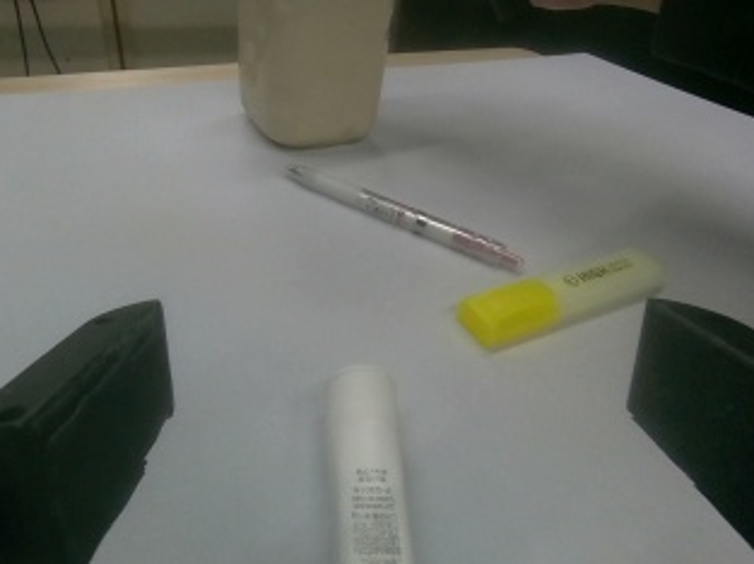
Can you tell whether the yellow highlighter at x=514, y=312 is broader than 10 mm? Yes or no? Yes.
